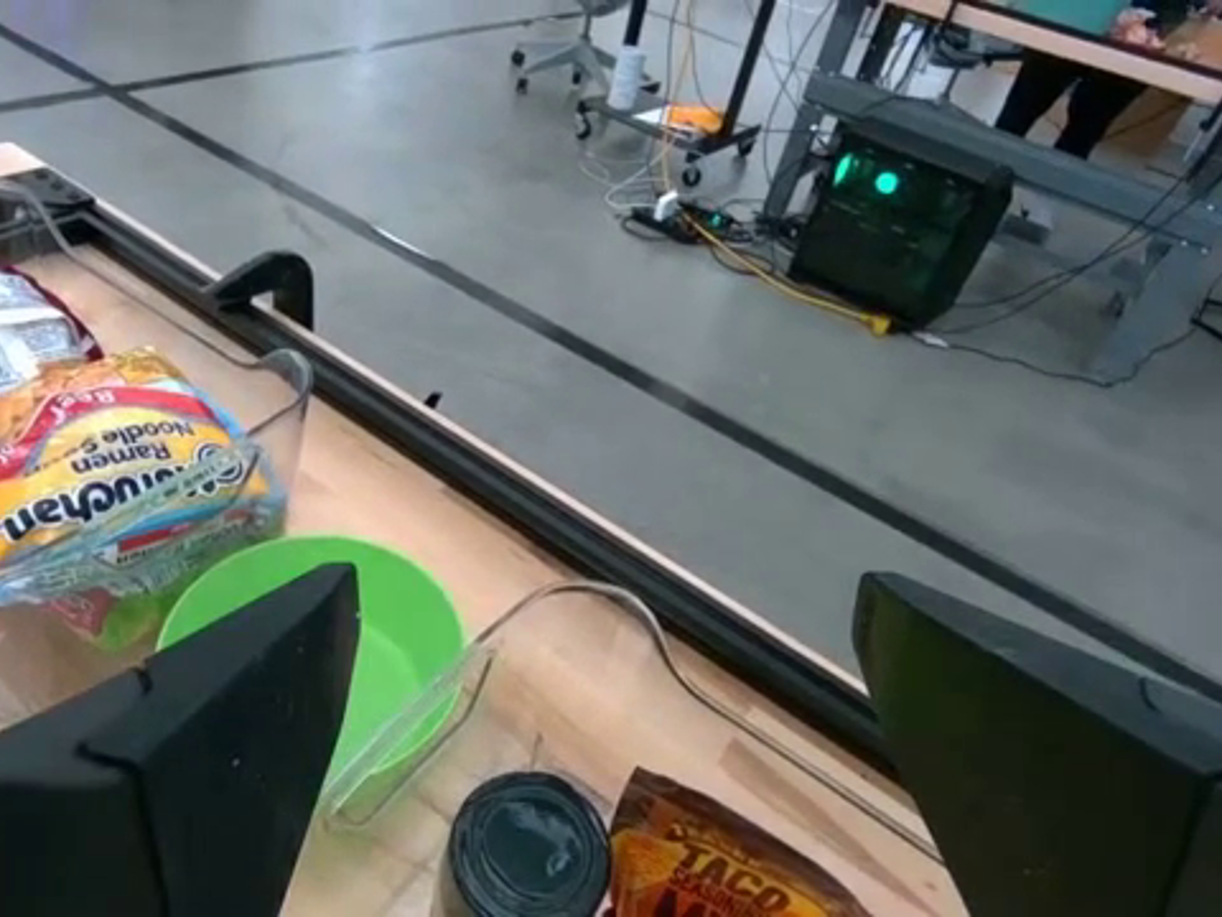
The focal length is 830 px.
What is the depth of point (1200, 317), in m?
3.250
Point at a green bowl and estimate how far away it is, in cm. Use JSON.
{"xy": [413, 635], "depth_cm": 37.5}
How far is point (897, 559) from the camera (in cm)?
185.0
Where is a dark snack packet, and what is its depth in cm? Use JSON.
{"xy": [701, 867], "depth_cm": 25.2}
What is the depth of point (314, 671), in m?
0.090
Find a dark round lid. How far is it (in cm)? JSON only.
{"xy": [525, 857], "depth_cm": 21.9}
